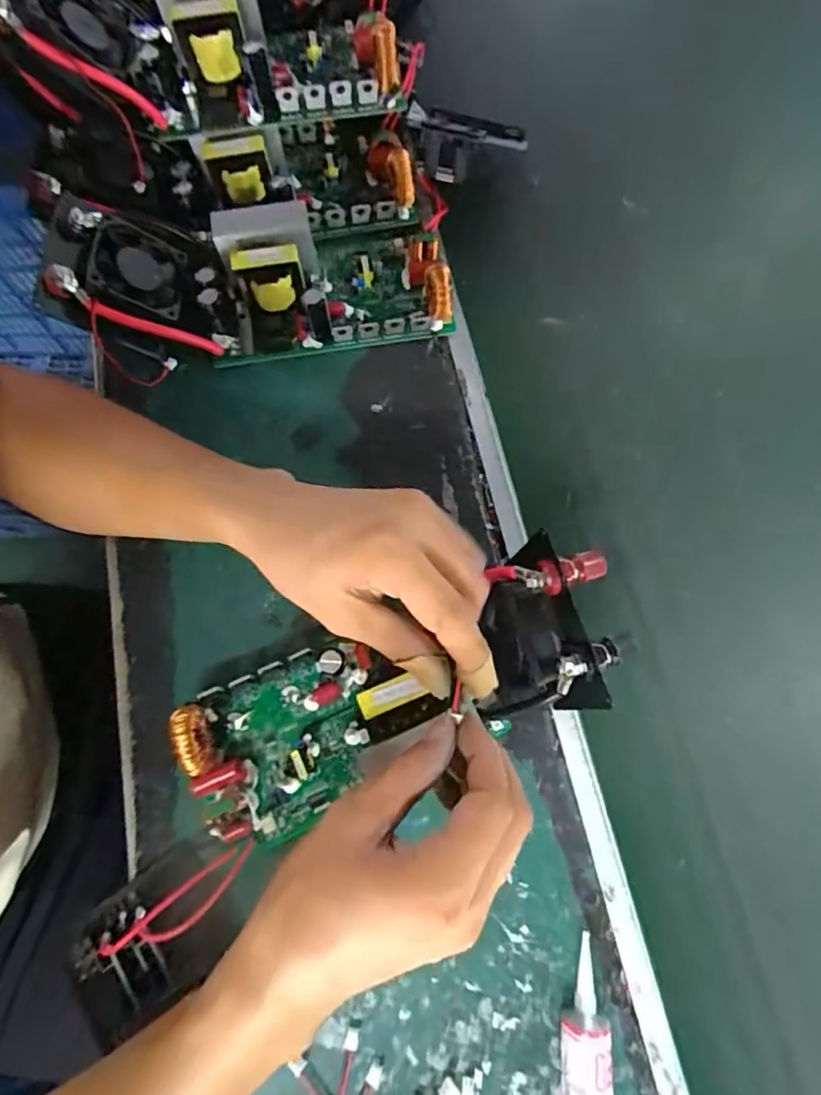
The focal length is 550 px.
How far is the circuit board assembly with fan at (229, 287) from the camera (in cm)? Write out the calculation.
Edge pixels: (43, 269), (460, 310)
Real size ≈ 32.0 cm
Apparent size = √((460 - 43)² + (310 - 269)²) = 419 px
Depth = focal length · real size / apparent size = 550 · 32.0 / 419 = 42.0 cm
